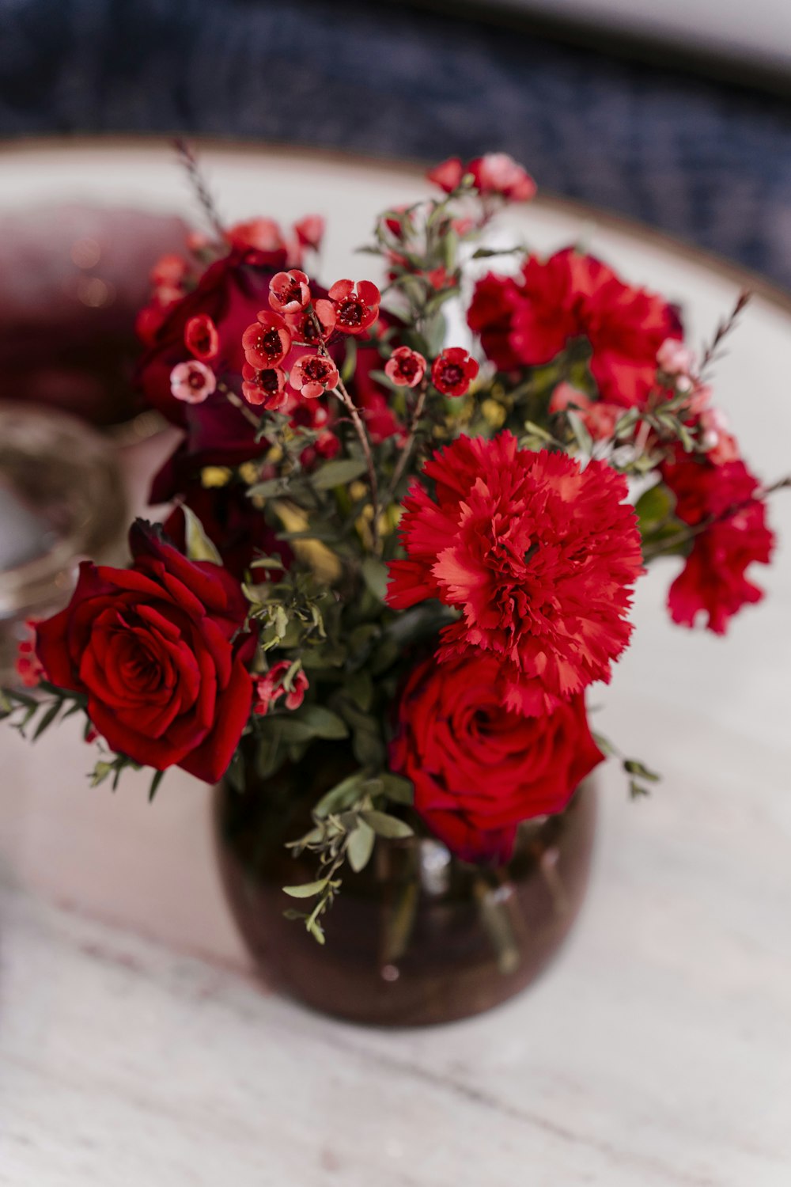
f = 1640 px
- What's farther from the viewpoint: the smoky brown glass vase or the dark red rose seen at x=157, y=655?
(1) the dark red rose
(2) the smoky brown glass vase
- (2)
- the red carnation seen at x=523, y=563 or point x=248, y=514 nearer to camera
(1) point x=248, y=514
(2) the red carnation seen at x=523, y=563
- (2)
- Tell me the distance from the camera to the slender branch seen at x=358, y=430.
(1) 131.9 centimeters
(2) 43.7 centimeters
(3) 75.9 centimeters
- (2)
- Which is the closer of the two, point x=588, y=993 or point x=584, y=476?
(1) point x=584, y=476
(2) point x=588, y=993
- (1)
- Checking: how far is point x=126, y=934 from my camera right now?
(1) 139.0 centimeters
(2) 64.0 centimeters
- (2)
